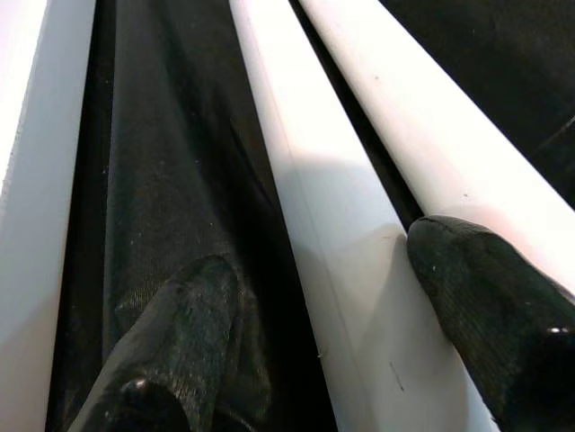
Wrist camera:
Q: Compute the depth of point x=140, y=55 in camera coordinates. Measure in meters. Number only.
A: 0.167
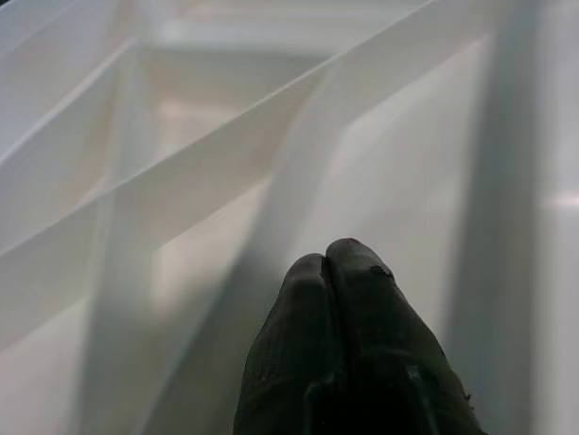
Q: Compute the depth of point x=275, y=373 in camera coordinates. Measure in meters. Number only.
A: 0.059
